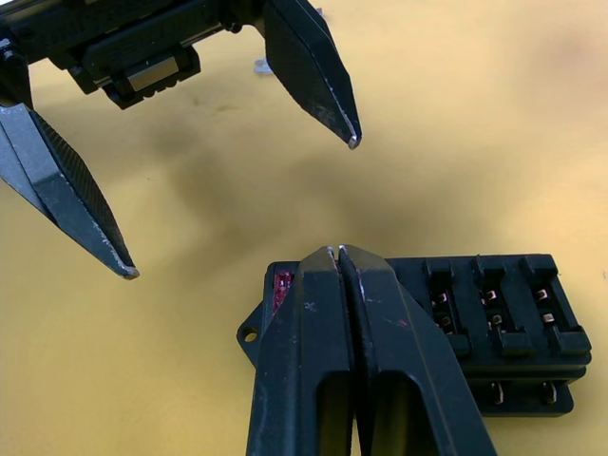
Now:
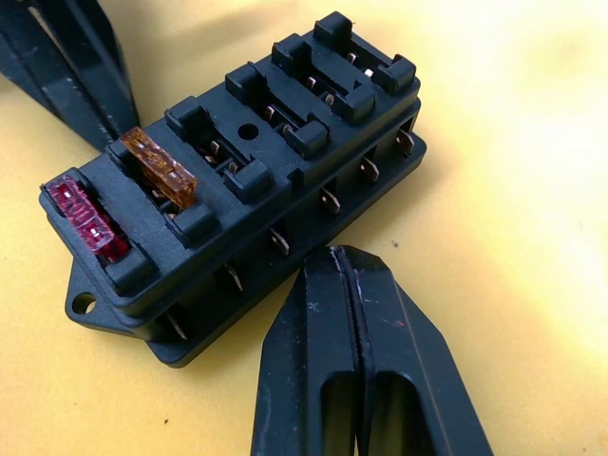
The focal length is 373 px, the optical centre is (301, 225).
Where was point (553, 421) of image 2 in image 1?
out of view
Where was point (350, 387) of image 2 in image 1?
on the gripper
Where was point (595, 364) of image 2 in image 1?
out of view
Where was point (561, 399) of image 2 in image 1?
out of view
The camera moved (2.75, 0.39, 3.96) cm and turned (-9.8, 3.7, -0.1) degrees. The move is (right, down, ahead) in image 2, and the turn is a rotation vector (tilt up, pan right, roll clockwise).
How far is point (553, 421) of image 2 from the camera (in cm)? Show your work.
Same point in image 1: out of view, so can't triangulate
Depth by eye ≈ 8.4 cm
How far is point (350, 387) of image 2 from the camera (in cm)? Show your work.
Same point in image 1: it moves with the camera, so can't triangulate
Depth by eye ≈ 5.7 cm
